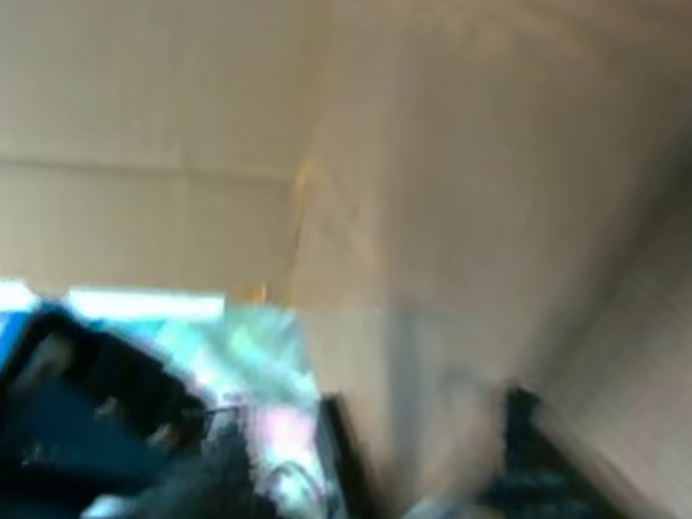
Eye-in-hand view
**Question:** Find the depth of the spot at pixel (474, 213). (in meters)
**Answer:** Approximately 0.397 m.

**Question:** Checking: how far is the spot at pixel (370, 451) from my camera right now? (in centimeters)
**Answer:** Roughly 57.8 cm.

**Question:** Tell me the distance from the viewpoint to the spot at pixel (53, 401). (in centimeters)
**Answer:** About 18.6 cm.

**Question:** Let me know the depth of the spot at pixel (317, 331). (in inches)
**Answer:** The camera is 32.0 in from the spot at pixel (317, 331).

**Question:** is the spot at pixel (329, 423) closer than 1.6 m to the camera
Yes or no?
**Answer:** yes

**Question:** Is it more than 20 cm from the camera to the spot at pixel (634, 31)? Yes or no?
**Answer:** yes

